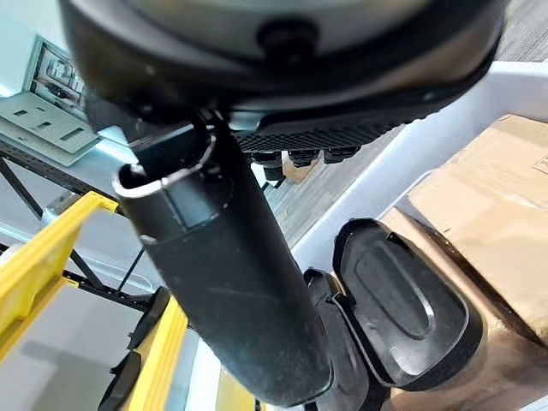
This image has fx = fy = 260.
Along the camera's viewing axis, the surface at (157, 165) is 5.7 centimeters out.
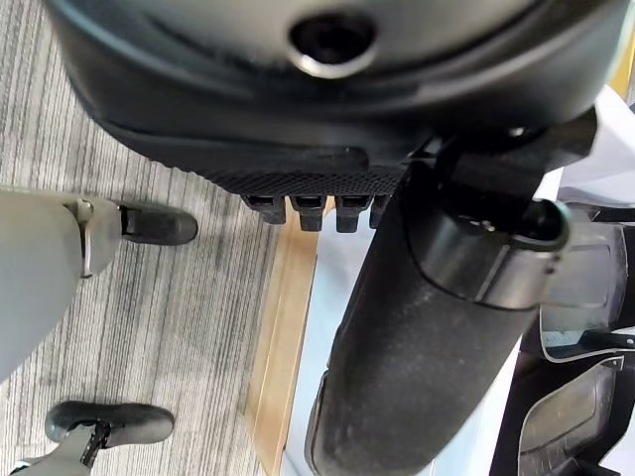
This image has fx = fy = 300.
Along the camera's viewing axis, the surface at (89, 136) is 45.9 centimeters out.
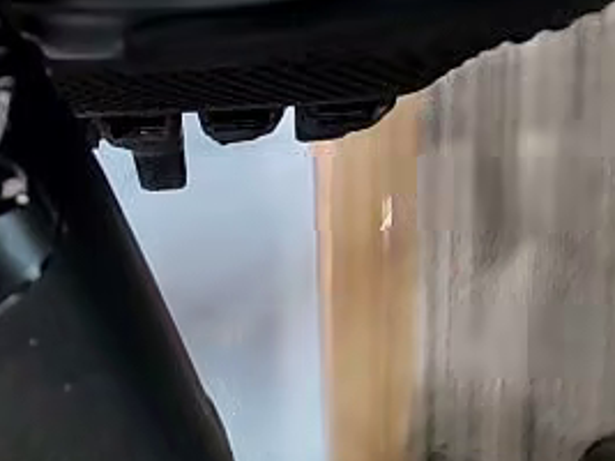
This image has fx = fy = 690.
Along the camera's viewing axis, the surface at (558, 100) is 63.5 centimeters out.
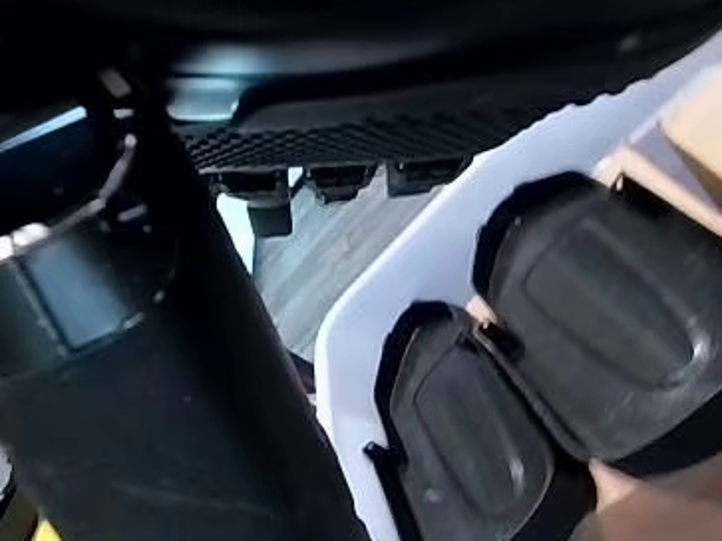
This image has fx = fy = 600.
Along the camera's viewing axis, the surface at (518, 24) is 6.1 centimeters out.
